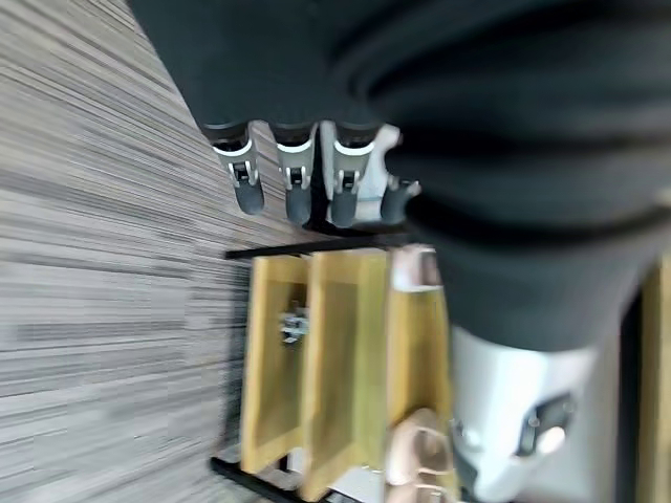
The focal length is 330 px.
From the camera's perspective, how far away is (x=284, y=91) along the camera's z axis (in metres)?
0.08

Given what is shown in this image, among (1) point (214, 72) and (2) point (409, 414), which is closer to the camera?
(1) point (214, 72)

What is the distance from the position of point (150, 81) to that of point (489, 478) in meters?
0.88

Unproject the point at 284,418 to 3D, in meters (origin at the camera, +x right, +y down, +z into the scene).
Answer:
(-0.159, 0.409, 0.901)

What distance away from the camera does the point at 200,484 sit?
0.80 meters

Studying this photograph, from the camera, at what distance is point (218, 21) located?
6.2cm

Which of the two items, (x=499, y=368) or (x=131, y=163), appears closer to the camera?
(x=499, y=368)

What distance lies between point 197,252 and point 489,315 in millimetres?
823

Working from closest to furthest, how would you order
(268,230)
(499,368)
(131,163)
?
1. (499,368)
2. (131,163)
3. (268,230)

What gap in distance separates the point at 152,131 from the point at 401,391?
76.0cm

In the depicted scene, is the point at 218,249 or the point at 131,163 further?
the point at 218,249

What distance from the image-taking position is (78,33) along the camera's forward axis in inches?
22.70

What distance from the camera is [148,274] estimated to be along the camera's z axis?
0.69 meters

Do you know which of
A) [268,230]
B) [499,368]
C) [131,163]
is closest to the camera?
[499,368]

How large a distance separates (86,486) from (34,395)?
0.21 metres

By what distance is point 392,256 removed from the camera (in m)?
0.60

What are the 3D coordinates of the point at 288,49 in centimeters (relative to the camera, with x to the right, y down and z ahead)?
(-1.1, -4.5, 6.6)

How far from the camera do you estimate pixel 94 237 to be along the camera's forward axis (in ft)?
2.00

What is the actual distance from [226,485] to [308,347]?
1.588 ft

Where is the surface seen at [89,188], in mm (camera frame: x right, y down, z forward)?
(-467, -154, 601)

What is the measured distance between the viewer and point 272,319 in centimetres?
86.1

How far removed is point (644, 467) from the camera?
42.4 centimetres
